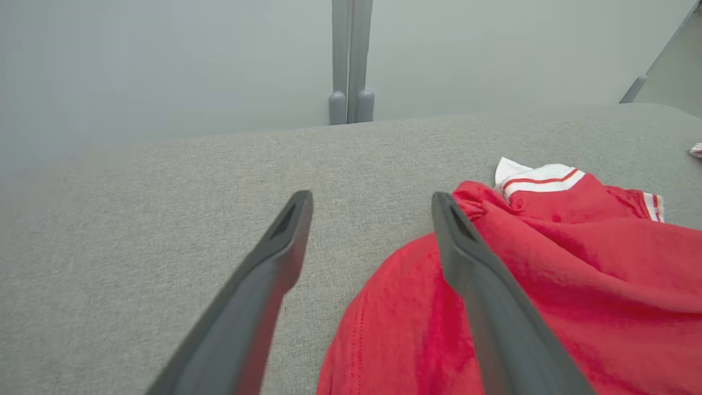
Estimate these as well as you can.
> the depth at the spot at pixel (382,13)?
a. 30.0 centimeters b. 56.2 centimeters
b
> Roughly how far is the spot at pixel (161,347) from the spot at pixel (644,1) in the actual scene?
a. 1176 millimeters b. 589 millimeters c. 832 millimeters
a
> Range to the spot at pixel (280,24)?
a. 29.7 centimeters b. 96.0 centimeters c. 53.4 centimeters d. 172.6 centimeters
c
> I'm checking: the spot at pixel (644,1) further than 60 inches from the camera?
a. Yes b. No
b
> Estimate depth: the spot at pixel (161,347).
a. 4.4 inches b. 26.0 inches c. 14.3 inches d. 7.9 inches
d
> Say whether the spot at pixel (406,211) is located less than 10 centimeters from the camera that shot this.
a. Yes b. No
b
